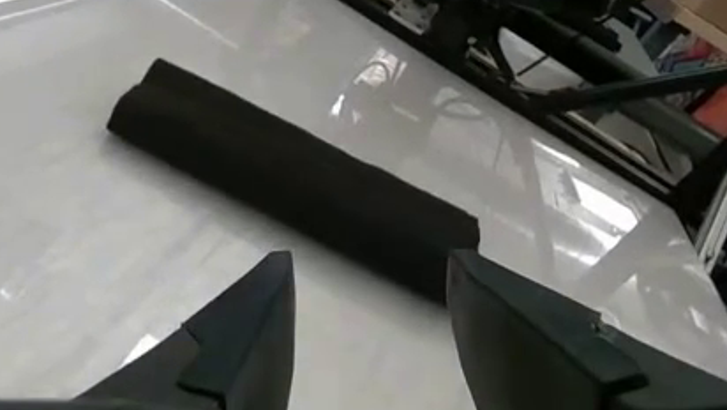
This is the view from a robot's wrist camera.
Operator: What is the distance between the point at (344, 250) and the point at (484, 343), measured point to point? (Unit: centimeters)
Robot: 25.2
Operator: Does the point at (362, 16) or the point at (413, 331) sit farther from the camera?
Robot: point at (362, 16)
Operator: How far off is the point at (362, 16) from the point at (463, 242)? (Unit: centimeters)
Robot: 45.1
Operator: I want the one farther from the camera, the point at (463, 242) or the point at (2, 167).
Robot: point at (463, 242)
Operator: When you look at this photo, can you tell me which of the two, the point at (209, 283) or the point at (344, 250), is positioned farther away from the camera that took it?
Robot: point at (344, 250)
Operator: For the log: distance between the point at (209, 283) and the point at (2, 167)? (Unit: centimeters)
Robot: 11.4
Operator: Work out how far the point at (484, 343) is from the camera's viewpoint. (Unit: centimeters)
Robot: 8.9
